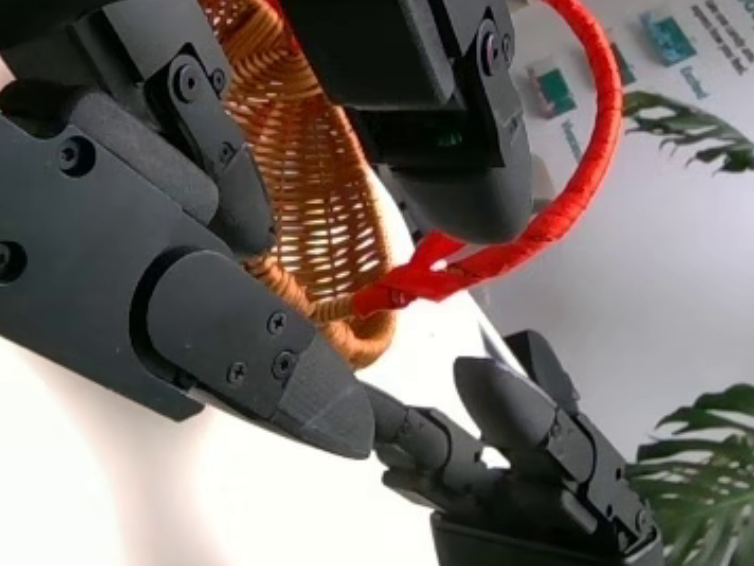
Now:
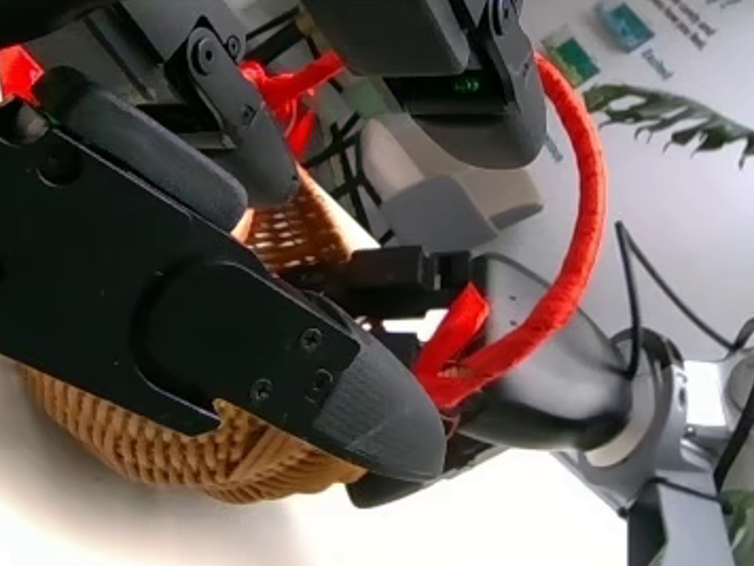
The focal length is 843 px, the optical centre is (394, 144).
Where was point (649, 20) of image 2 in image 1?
[693, 37]
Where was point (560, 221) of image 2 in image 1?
hidden
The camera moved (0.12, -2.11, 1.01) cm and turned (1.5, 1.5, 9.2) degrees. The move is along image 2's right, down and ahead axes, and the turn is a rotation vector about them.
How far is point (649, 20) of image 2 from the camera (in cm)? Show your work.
Match in image 1: (693, 37)
Lens distortion: small
Without the rotation = (693, 37) rotated by (-1.5, -1.5, -9.2) degrees = (649, 16)
Shift in y = 16 - 20 = -4 px, too small to triangulate
Depth ≈ 374.2 cm
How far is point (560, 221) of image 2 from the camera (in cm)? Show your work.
Match in image 1: hidden, so can't triangulate
Depth ≈ 336.8 cm
